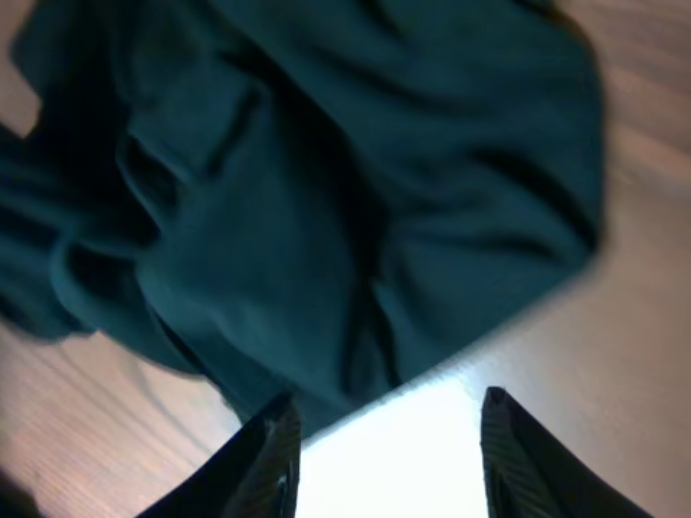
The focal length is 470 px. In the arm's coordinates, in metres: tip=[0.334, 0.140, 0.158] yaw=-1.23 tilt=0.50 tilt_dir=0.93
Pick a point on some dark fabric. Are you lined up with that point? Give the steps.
Dark fabric: pixel (294, 194)
Spot straight below the gripper: (474, 320)
Error right in the picture: about -0.084 m
Error up in the picture: about 0.062 m
Picture right, in the arm's axes = (cos(yaw), sin(yaw)) = (cos(-1.23), sin(-1.23)) = (0.334, -0.942)
Picture up, in the arm's axes = (-sin(yaw), cos(yaw)) = (0.942, 0.334)
Move = error right * picture right + error up * picture up = -0.084 * (0.334, -0.942) + 0.062 * (0.942, 0.334) = (0.030, 0.100) m
Goal = tip + move = (0.334, 0.140) + (0.030, 0.100) = (0.364, 0.240) m
Distance to move = sqrt(0.030^2 + 0.100^2) = 0.104 m
Lined up (within 0.02 m)? 0.104 >= 0.02, so no
